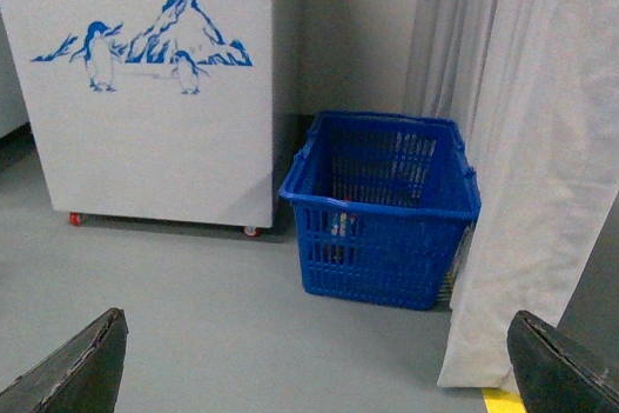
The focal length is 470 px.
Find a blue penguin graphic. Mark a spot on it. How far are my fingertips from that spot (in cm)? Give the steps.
Where the fingertips would meet: pixel (311, 327), depth ≈ 10.0 cm
Blue penguin graphic: pixel (99, 54), depth ≈ 84.5 cm
Forward = object depth − fingertip depth = 84.5 − 10.0 = 74.5 cm
Right of the fingertips ≈ -32.8 cm
Down from the fingertips ≈ -32.7 cm
Distance = √(forward² + right² + down²) = √(74.5² + (-32.8)² + (-32.7)²) = 87.7 cm
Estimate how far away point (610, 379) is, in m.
0.076
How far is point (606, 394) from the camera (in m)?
0.074
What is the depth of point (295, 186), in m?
0.803
